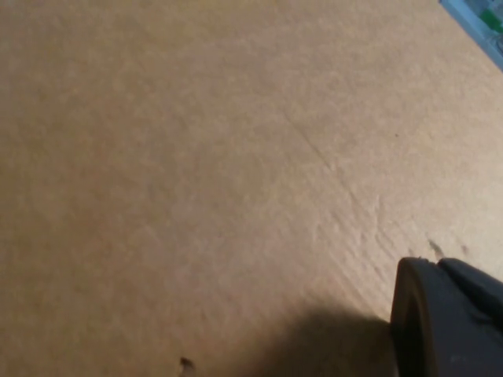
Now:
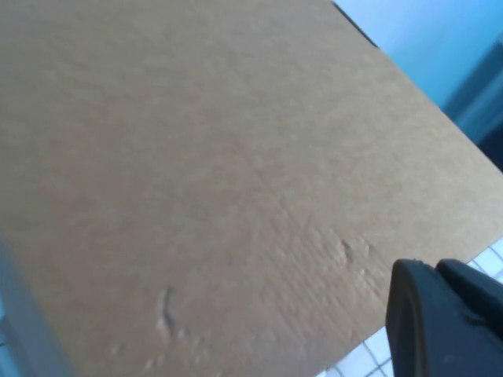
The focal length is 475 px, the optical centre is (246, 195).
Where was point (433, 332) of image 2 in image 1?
on the gripper
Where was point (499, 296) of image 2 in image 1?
on the gripper
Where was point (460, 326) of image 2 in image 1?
on the gripper
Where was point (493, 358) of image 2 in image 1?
on the gripper
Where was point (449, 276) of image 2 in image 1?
on the gripper
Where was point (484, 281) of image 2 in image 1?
on the gripper
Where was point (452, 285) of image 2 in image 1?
on the gripper
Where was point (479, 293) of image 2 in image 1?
on the gripper
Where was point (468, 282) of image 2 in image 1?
on the gripper
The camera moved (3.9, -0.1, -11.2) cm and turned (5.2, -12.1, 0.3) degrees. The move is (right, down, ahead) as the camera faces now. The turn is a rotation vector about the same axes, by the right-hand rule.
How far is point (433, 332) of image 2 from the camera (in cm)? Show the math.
Same point in image 1: it moves with the camera, so can't triangulate
Depth by eye ≈ 8.1 cm
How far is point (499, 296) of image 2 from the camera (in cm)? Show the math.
Same point in image 1: it moves with the camera, so can't triangulate
Depth by eye ≈ 9.5 cm
